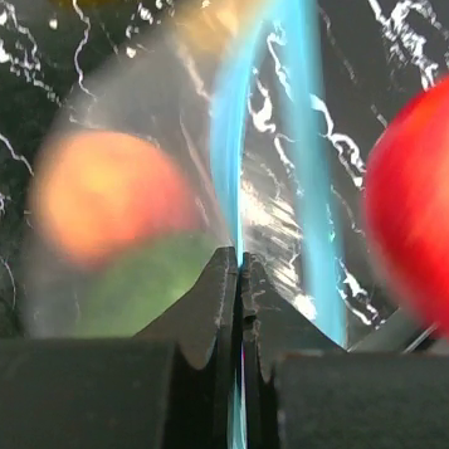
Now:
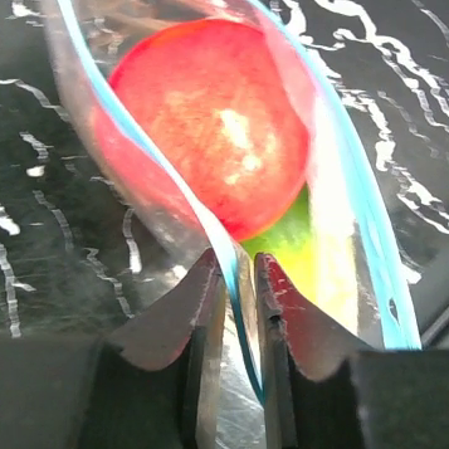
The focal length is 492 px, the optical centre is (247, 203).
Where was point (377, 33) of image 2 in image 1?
[334, 130]
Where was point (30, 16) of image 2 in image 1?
[13, 64]
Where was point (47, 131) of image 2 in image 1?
[10, 182]
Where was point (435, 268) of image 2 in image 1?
hidden
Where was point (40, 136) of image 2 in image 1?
[2, 187]
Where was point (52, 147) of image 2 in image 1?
[9, 199]
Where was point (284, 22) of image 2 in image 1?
[255, 108]
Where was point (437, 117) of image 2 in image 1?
hidden
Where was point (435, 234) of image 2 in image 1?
[359, 324]
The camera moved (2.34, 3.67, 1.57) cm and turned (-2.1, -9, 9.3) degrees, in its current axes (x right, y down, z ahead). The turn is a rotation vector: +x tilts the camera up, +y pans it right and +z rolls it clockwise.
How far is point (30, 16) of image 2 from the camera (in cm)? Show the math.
Match in image 1: (13, 64)
Lens distortion: small
Corrected for the turn = (13, 64) rotated by (2.1, 9, -9.3) degrees = (81, 85)
Disparity in y = 85 - 16 = 69 px
Pixels from centre = 85 - 203 = -118 px
Depth = (focal length * move down - pixels from centre * move ahead) / disparity = (492 * 3.67 - (-118) * 1.57) / 69 = (1805.64 - (-185.26)) / 69 = 1990.9 / 69 = 28.9 cm
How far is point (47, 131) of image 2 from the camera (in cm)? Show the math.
Match in image 1: (10, 182)
Lens distortion: small
Corrected for the turn = (10, 182) rotated by (2.1, 9, -9.3) degrees = (97, 196)
Disparity in y = 196 - 131 = 65 px
Pixels from centre = 196 - 203 = -7 px
Depth = (focal length * move down - pixels from centre * move ahead) / disparity = (492 * 3.67 - (-7) * 1.57) / 65 = (1805.64 - (-10.99)) / 65 = 1816.63 / 65 = 27.9 cm
